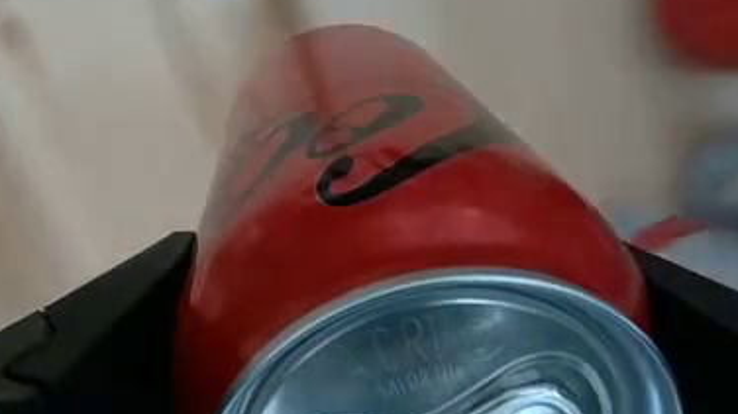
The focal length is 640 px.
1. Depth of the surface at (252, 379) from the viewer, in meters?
0.068 meters
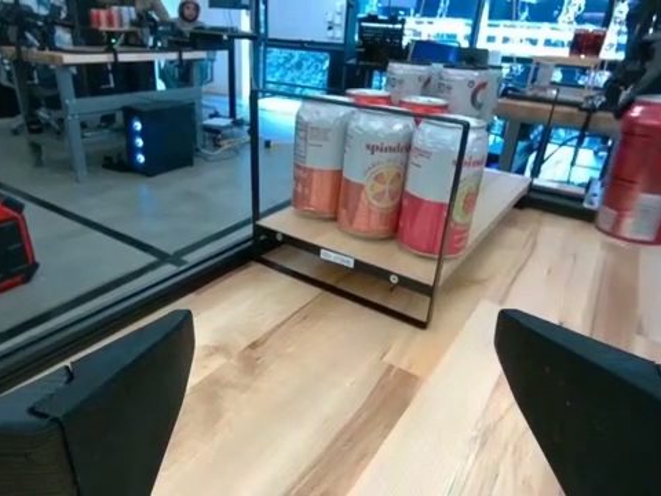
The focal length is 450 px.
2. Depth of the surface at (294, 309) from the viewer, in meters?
0.395 meters
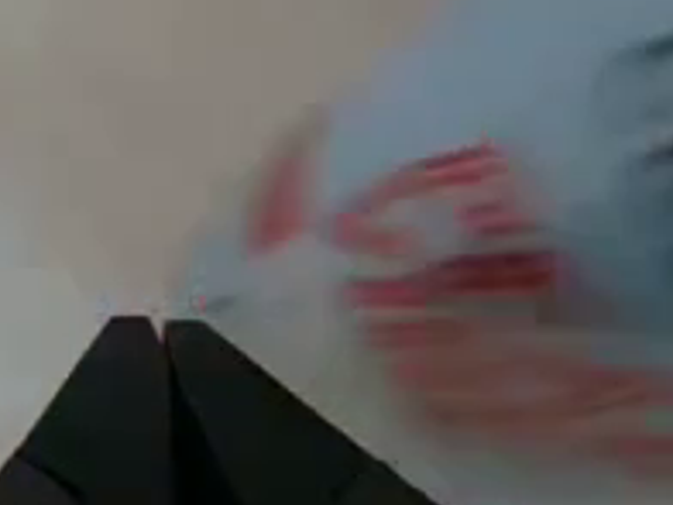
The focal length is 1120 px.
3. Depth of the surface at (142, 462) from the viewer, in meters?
0.075 meters
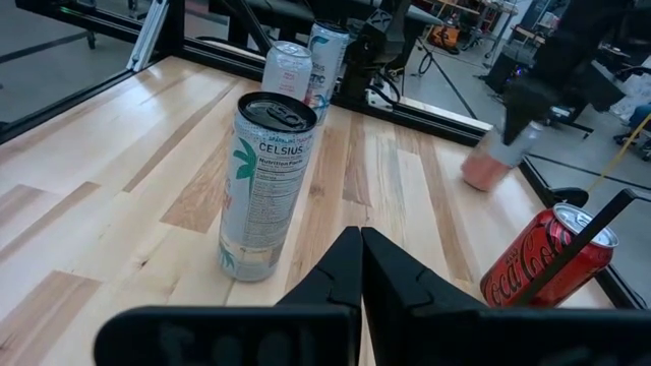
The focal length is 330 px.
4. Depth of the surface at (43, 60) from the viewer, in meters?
2.083 meters
